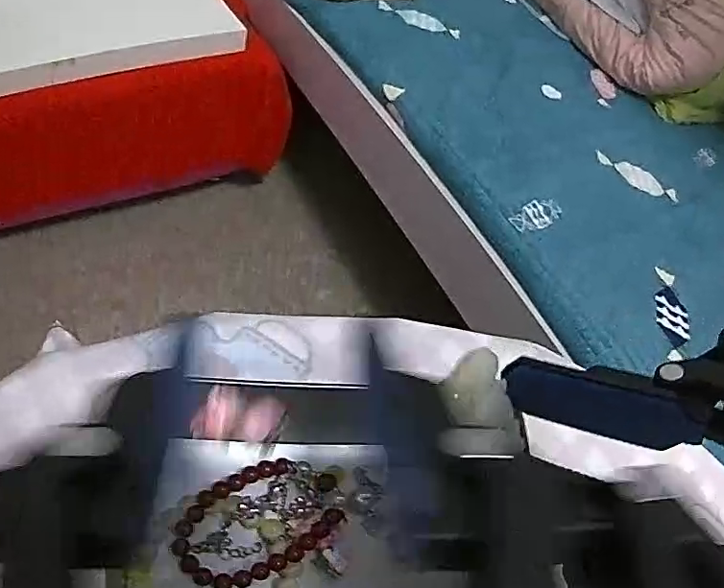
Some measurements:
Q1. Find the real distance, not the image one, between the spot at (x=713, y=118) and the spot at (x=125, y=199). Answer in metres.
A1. 1.289 meters.

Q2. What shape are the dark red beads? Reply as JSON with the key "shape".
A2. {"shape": "round"}

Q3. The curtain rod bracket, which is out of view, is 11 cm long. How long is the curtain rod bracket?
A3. The curtain rod bracket is 11 cm long.

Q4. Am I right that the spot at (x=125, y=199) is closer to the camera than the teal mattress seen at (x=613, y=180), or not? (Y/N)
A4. N.

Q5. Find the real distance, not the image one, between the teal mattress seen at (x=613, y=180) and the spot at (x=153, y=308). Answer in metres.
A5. 0.841 meters.

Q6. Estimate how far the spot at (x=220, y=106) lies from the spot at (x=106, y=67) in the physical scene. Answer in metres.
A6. 0.232 meters.

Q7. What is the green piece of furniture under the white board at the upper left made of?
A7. It's red, not green, and looks fabric-covered.

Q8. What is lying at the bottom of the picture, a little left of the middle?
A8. It is a pile of beaded jewellery.

